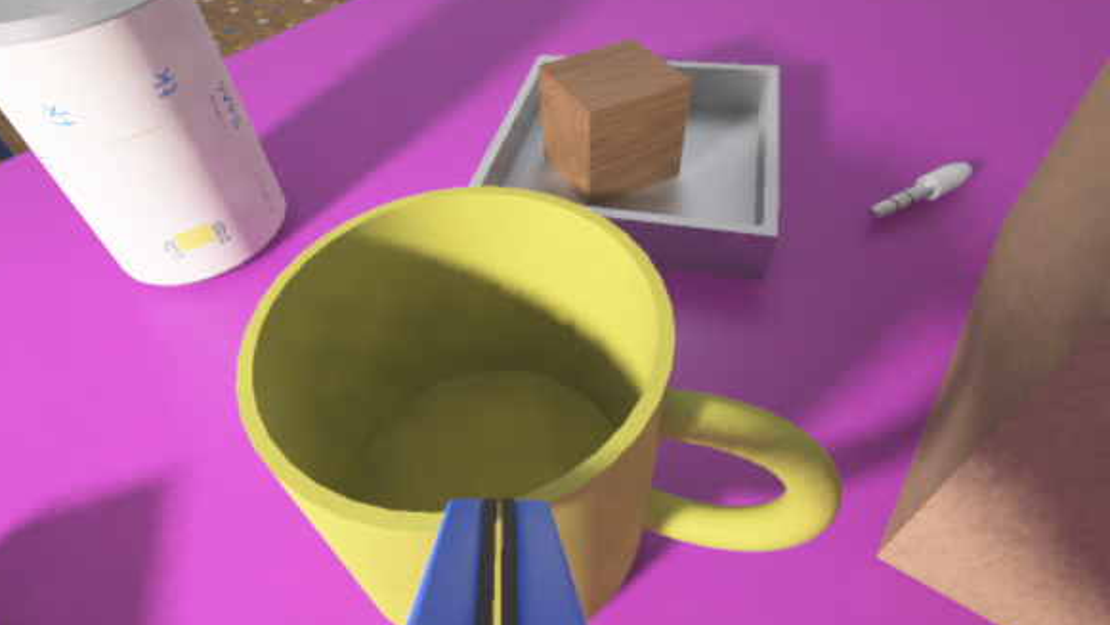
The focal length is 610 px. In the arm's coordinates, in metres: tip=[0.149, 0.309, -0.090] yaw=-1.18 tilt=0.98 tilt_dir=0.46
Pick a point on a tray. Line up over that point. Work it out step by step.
Tray: at (698, 184)
Spot straight below the gripper: (500, 517)
Offset right in the picture ≈ 0.076 m
Offset up in the picture ≈ 0.177 m
Picture right, in the arm's axes = (cos(yaw), sin(yaw)) = (cos(-1.18), sin(-1.18)) = (0.381, -0.925)
Picture up, in the arm's axes = (-sin(yaw), cos(yaw)) = (0.925, 0.381)
Move = offset right × picture right + offset up × picture up = 0.076 × (0.381, -0.925) + 0.177 × (0.925, 0.381) = (0.193, -0.003) m
Goal = tip + move = (0.149, 0.309) + (0.193, -0.003) = (0.342, 0.306) m
Distance to move = √(0.193² + (-0.003)²) = 0.193 m
Lined up before moving (within 0.02 m)? 0.193 ≥ 0.02, so no
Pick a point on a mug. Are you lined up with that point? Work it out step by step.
Mug: at (497, 392)
Spot straight below the gripper: (500, 517)
Offset right in the picture ≈ -0.010 m
Offset up in the picture ≈ 0.073 m
Picture right, in the arm's axes = (cos(yaw), sin(yaw)) = (cos(-1.18), sin(-1.18)) = (0.381, -0.925)
Picture up, in the arm's axes = (-sin(yaw), cos(yaw)) = (0.925, 0.381)
Move = offset right × picture right + offset up × picture up = -0.010 × (0.381, -0.925) + 0.073 × (0.925, 0.381) = (0.064, 0.037) m
Goal = tip + move = (0.149, 0.309) + (0.064, 0.037) = (0.213, 0.346) m
Distance to move = √(0.064² + 0.037²) = 0.074 m
Lined up (within 0.02 m)? 0.074 ≥ 0.02, so no
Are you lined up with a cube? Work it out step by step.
Cube: at (614, 119)
Spot straight below the gripper: (500, 517)
Offset right in the picture ≈ 0.038 m
Offset up in the picture ≈ 0.171 m
Picture right, in the arm's axes = (cos(yaw), sin(yaw)) = (cos(-1.18), sin(-1.18)) = (0.381, -0.925)
Picture up, in the arm's axes = (-sin(yaw), cos(yaw)) = (0.925, 0.381)
Move = offset right × picture right + offset up × picture up = 0.038 × (0.381, -0.925) + 0.171 × (0.925, 0.381) = (0.173, 0.030) m
Goal = tip + move = (0.149, 0.309) + (0.173, 0.030) = (0.322, 0.339) m
Distance to move = √(0.173² + 0.030²) = 0.176 m
Lined up (within 0.02 m)? 0.176 ≥ 0.02, so no
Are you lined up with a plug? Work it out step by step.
Plug: at (923, 190)
Spot straight below the gripper: (500, 517)
Offset right in the picture ≈ 0.158 m
Offset up in the picture ≈ 0.158 m
Picture right, in the arm's axes = (cos(yaw), sin(yaw)) = (cos(-1.18), sin(-1.18)) = (0.381, -0.925)
Picture up, in the arm's axes = (-sin(yaw), cos(yaw)) = (0.925, 0.381)
Move = offset right × picture right + offset up × picture up = 0.158 × (0.381, -0.925) + 0.158 × (0.925, 0.381) = (0.206, -0.086) m
Goal = tip + move = (0.149, 0.309) + (0.206, -0.086) = (0.355, 0.223) m
Distance to move = √(0.206² + (-0.086)²) = 0.223 m
Lined up (within 0.02 m)? 0.223 ≥ 0.02, so no
